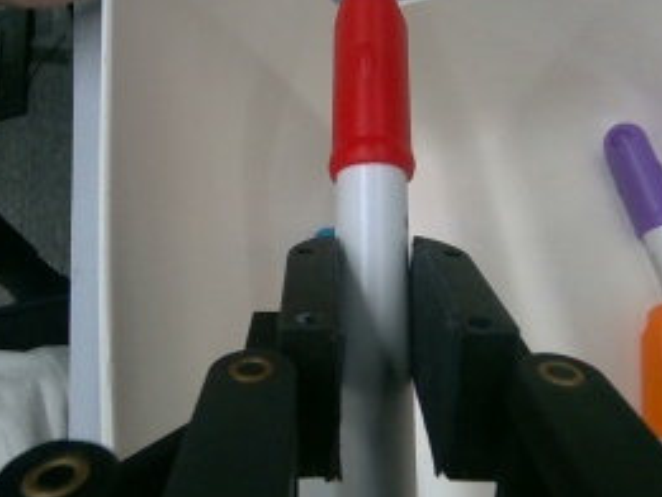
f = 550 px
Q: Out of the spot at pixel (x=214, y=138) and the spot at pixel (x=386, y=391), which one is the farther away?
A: I think the spot at pixel (x=214, y=138).
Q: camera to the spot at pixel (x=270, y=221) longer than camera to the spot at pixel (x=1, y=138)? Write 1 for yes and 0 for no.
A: 0
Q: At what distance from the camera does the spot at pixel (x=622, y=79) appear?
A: The spot at pixel (x=622, y=79) sits about 21.5 centimetres away.
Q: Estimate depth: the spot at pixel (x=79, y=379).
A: The spot at pixel (x=79, y=379) sits about 24.3 centimetres away.
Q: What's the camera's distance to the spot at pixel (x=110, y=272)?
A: Its depth is about 9.3 centimetres.
